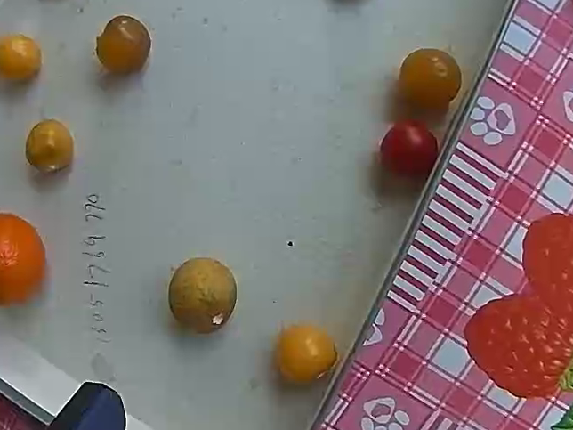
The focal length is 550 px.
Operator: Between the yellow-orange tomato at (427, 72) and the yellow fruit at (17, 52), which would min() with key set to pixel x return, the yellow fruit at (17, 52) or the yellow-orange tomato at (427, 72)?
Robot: The yellow fruit
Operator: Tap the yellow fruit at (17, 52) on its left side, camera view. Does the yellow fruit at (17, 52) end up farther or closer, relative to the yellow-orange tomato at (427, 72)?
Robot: Closer
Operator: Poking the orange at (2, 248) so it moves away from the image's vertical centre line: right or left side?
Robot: Right
